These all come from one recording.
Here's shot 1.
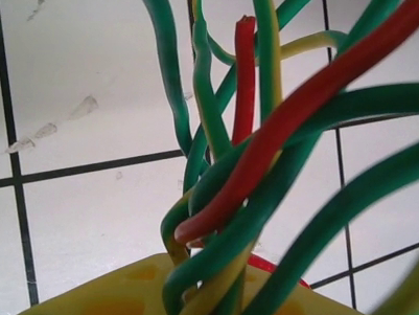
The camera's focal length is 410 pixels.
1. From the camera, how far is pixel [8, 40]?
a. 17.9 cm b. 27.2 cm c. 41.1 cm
a. 17.9 cm
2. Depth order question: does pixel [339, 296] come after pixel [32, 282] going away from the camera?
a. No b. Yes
b. Yes
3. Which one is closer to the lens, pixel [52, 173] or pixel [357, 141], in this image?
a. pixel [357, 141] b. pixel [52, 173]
b. pixel [52, 173]
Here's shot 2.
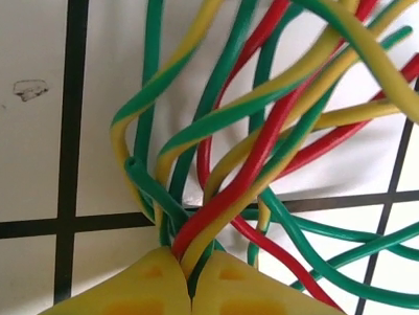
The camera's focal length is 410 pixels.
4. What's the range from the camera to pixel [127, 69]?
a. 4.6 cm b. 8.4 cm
b. 8.4 cm
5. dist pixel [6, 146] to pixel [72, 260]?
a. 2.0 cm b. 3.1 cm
b. 3.1 cm
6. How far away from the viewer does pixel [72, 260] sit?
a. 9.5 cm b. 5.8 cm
a. 9.5 cm
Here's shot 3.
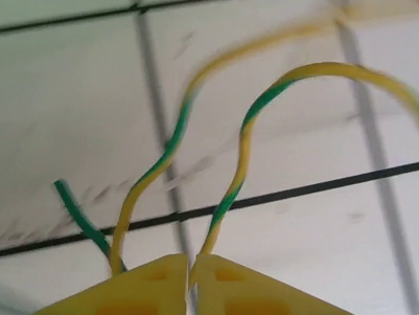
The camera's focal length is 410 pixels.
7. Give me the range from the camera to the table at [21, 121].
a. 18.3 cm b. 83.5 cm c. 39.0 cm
a. 18.3 cm
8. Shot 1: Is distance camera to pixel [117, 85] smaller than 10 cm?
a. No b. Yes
a. No
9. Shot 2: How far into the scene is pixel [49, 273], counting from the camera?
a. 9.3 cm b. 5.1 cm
a. 9.3 cm
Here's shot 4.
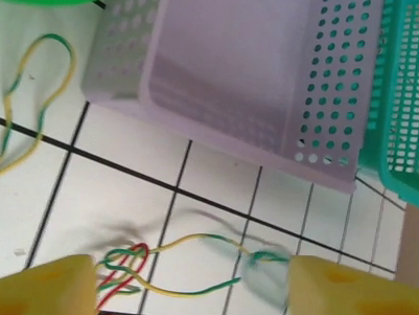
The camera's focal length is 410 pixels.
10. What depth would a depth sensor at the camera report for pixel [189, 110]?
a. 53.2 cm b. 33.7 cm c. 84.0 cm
b. 33.7 cm
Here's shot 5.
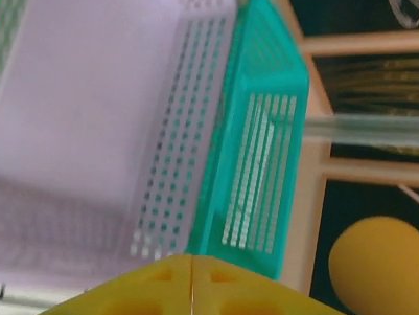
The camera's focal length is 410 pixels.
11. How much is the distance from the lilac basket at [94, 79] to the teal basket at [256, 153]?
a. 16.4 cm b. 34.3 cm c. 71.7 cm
b. 34.3 cm
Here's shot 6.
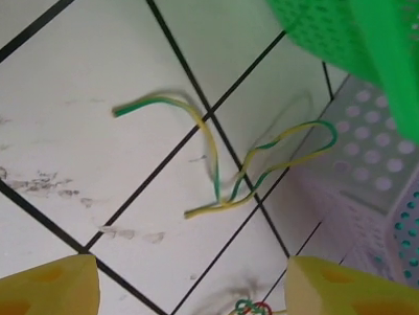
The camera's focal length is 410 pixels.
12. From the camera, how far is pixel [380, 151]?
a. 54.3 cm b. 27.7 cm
b. 27.7 cm
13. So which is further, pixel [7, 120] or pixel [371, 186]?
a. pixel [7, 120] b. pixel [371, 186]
b. pixel [371, 186]
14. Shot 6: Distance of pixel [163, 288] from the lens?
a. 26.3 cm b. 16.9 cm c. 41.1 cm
a. 26.3 cm
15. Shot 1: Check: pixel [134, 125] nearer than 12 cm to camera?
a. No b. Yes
a. No
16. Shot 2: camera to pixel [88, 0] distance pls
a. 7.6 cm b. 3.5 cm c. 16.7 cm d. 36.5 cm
a. 7.6 cm
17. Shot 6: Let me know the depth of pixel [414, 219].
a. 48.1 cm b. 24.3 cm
a. 48.1 cm
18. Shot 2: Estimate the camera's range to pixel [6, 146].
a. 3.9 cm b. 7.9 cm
b. 7.9 cm
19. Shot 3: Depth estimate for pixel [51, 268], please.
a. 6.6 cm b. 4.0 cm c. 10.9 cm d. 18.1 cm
d. 18.1 cm
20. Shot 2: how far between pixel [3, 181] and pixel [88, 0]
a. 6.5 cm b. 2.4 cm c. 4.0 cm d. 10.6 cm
c. 4.0 cm
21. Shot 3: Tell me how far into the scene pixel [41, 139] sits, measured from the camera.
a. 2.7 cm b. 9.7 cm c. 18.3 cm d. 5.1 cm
c. 18.3 cm
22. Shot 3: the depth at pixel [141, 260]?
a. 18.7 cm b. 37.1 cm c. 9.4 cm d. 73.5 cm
a. 18.7 cm
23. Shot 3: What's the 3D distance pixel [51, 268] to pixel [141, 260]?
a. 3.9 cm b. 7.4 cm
a. 3.9 cm
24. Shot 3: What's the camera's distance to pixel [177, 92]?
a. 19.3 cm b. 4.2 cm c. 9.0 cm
a. 19.3 cm
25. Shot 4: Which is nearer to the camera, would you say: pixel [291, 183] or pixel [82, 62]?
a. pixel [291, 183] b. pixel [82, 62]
b. pixel [82, 62]
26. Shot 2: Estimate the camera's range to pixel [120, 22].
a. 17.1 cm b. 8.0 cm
b. 8.0 cm
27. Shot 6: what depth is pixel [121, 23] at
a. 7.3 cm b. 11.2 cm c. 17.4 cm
c. 17.4 cm
